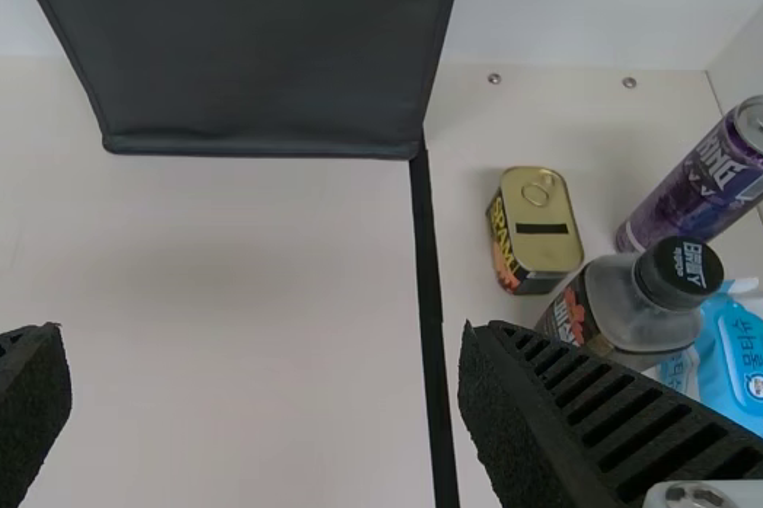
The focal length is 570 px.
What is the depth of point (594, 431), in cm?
8.0
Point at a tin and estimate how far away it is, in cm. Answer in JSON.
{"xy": [536, 230], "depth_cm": 46.5}
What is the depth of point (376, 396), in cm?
44.7
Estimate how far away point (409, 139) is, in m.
0.526
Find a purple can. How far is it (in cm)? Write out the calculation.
Position in the image: (705, 179)
Endpoints: (682, 161), (740, 216)
Apparent span = √((740 - 682)² + (216 - 161)²) = 80 px
True span ≈ 5.7 cm
Depth = focal length · true span / apparent span = 570 · 5.7 / 80 = 40.6 cm
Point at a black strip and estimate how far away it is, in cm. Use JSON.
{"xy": [436, 347], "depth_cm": 46.5}
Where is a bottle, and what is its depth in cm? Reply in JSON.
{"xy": [632, 303], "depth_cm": 34.3}
